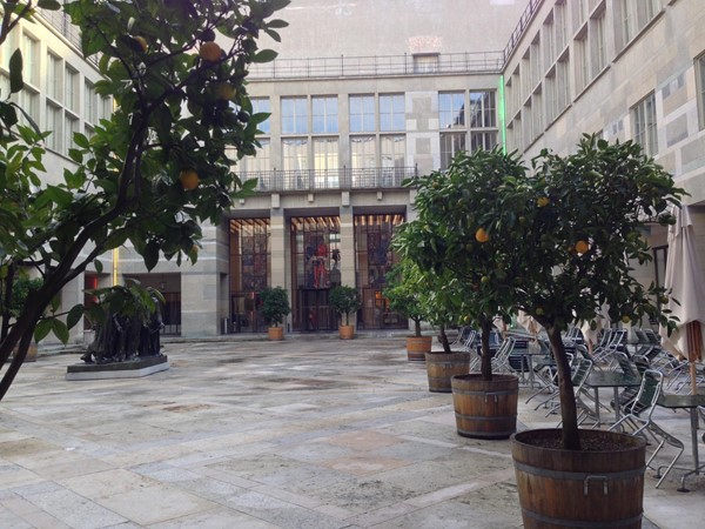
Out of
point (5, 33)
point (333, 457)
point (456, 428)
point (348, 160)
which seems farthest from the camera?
point (348, 160)

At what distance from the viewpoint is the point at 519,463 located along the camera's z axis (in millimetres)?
4543

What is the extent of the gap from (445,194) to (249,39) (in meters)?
2.81

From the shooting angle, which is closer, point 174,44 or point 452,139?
point 174,44

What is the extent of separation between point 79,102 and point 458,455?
31991 mm

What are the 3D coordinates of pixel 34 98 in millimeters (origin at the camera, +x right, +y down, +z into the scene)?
(-14938, -7814, 29156)

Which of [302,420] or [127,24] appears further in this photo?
[302,420]

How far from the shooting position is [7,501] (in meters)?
6.07

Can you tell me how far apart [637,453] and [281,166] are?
38227 mm

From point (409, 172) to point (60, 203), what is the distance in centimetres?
3895

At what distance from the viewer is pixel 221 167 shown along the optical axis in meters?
2.70

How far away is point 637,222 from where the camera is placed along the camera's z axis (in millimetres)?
4727

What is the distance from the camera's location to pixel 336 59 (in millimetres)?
44969

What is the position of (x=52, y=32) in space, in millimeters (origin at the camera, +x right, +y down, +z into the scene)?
(-14654, -11327, 30281)

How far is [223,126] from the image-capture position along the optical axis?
251 centimetres

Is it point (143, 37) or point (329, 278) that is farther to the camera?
point (329, 278)

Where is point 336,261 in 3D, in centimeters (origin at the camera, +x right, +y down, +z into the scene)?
(-112, -21, 4366)

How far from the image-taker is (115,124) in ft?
8.30

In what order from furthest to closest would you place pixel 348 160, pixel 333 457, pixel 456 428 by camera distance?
pixel 348 160 > pixel 456 428 > pixel 333 457

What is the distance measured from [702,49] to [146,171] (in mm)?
16313

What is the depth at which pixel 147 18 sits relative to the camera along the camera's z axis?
7.45 ft

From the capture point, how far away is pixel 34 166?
9.07 feet

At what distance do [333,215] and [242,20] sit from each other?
4144cm
